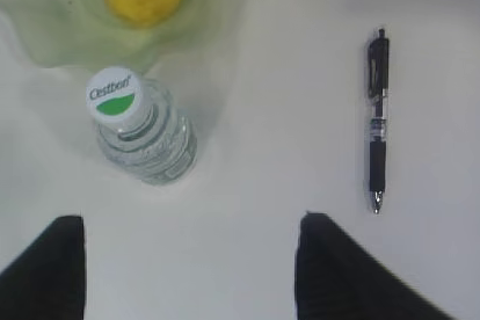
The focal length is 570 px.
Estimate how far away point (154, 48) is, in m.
0.485
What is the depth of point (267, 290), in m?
0.426
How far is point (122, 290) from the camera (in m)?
0.441
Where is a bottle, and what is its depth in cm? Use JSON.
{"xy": [146, 136], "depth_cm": 33.0}
